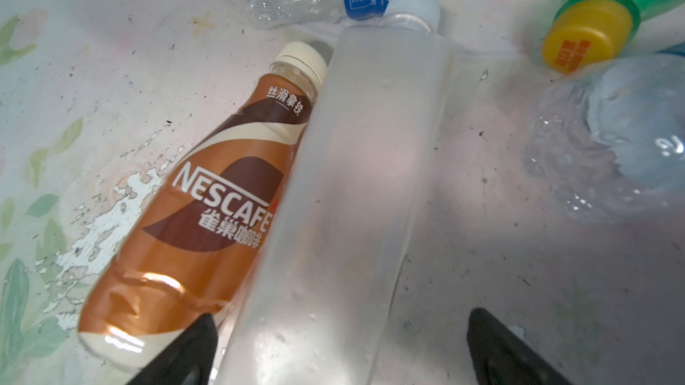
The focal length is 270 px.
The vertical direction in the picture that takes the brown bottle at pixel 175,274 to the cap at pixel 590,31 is up.
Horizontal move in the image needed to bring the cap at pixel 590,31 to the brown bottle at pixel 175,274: left.
